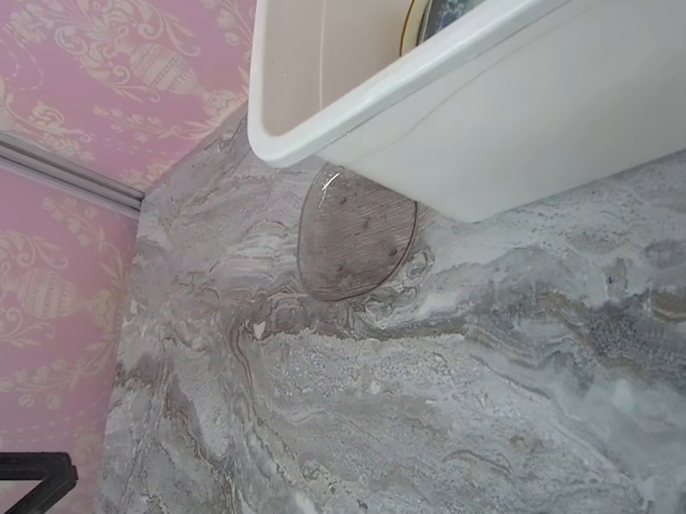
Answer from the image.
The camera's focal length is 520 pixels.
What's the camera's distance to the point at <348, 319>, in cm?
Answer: 46.3
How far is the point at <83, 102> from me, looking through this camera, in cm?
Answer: 75.7
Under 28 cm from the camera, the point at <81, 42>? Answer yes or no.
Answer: no
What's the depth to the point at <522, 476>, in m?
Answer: 0.324
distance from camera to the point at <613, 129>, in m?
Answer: 0.283
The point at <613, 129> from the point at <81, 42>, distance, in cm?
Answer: 64.8
